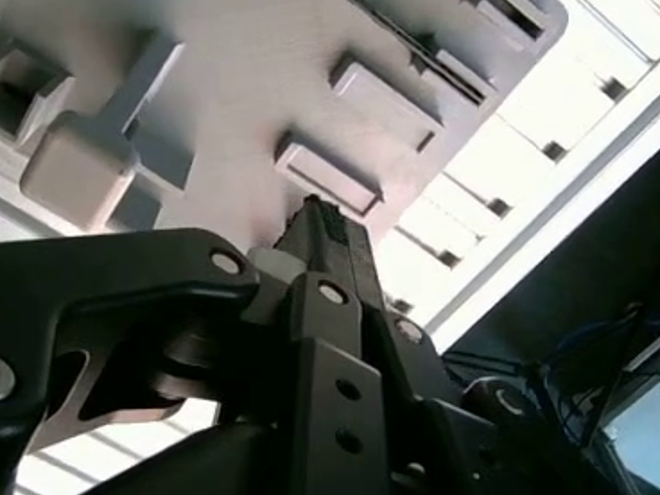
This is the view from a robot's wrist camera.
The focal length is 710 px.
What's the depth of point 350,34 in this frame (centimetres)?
33.6 centimetres.
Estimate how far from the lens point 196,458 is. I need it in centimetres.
8.0 centimetres.
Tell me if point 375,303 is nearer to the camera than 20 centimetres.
Yes.
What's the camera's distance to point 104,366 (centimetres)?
10.2 centimetres.
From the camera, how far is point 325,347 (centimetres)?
10.3 centimetres.
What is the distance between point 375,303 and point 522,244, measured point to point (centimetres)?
28.5 centimetres.
